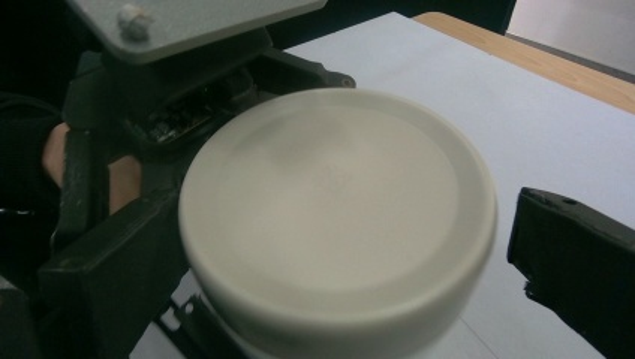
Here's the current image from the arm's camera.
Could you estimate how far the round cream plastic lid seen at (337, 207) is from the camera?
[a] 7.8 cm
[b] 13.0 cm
a
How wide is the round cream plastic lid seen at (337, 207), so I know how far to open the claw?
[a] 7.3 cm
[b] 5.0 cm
a
